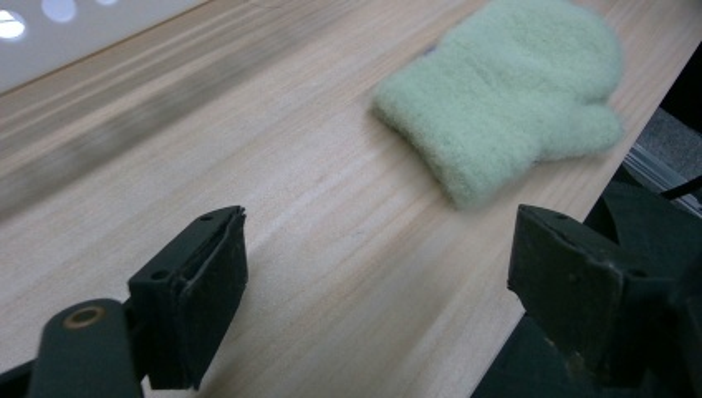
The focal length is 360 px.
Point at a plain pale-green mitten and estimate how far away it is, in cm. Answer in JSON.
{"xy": [504, 92], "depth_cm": 14.8}
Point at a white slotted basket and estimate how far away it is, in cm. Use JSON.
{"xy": [52, 33], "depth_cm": 11.5}
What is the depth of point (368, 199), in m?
0.122
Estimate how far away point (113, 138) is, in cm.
11.3
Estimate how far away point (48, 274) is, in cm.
9.2
